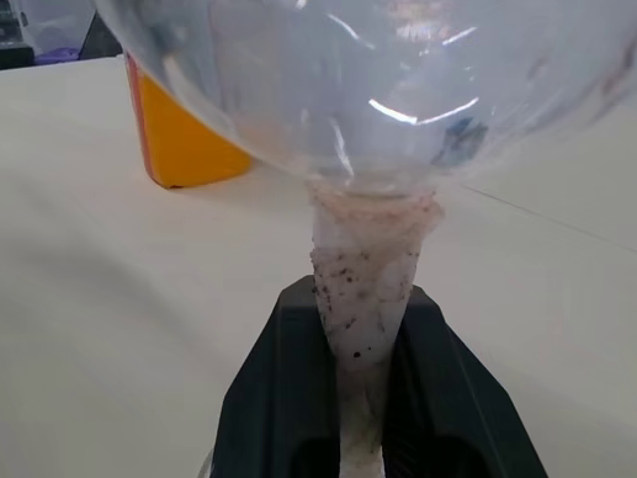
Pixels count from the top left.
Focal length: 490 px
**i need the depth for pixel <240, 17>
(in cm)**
6.0 cm

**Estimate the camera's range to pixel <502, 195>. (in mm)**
269 mm

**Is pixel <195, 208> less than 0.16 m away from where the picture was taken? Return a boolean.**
false

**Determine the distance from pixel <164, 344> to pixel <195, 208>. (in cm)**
10.8 cm

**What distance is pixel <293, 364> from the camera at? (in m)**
0.065 m

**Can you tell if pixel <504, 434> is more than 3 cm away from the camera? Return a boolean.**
true

